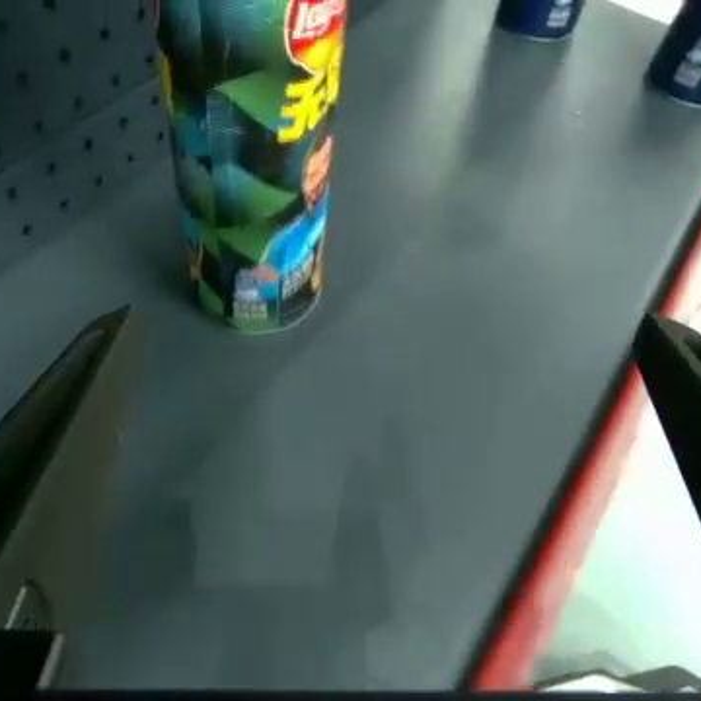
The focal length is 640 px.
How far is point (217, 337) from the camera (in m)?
0.324
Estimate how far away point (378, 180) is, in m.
0.400
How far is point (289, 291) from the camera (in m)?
0.311
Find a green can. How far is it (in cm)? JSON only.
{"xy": [244, 166], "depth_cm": 24.7}
